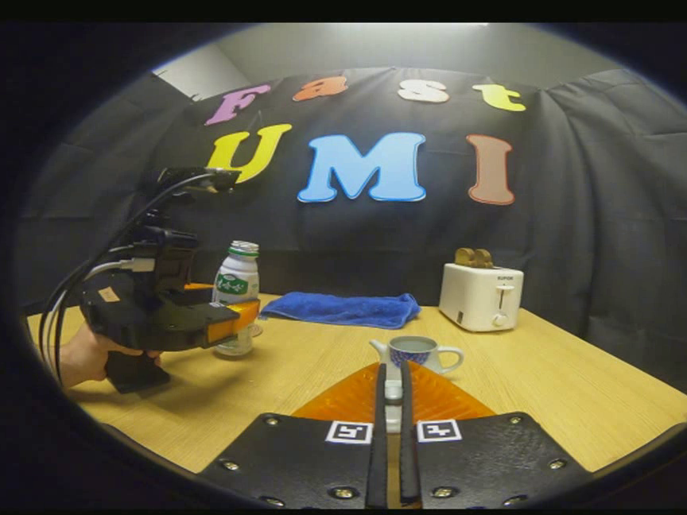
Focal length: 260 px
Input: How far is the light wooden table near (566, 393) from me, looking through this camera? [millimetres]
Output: 174 millimetres
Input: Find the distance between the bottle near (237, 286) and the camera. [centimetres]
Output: 30.3 centimetres
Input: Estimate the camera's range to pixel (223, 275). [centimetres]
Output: 30.4 centimetres
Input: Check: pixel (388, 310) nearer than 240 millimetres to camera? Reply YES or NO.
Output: NO
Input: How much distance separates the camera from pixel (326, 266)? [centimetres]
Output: 73.8 centimetres
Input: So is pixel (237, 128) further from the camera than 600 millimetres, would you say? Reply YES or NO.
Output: YES
